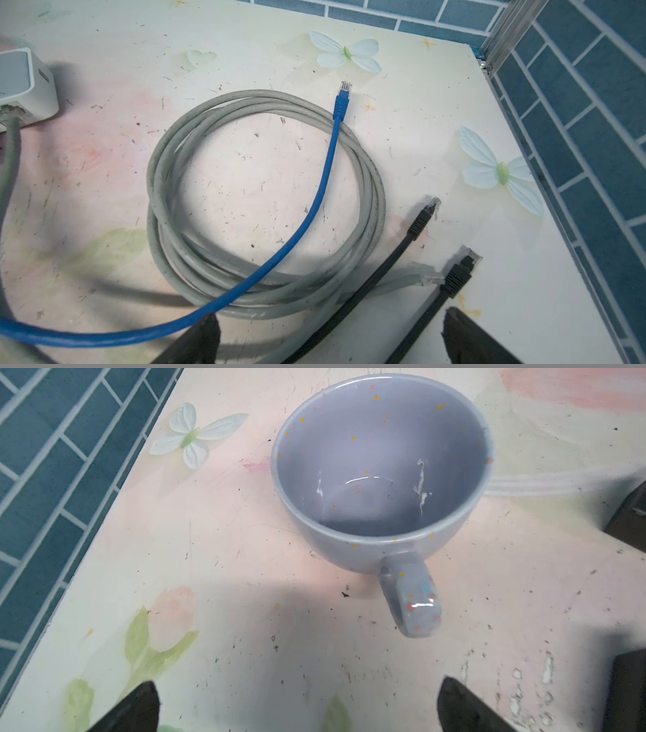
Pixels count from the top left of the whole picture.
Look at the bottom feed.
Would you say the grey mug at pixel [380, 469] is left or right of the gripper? right
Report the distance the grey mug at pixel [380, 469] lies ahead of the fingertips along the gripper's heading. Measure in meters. 0.157
